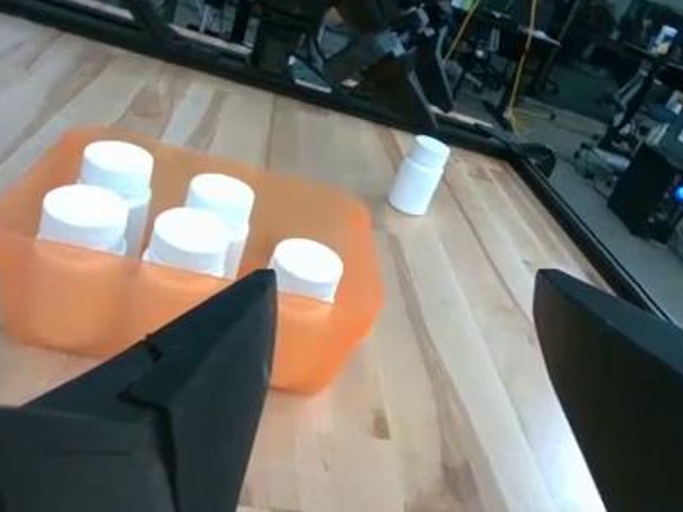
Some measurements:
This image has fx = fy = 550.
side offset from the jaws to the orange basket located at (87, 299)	Left 134 millimeters
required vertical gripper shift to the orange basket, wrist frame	Down 68 millimeters
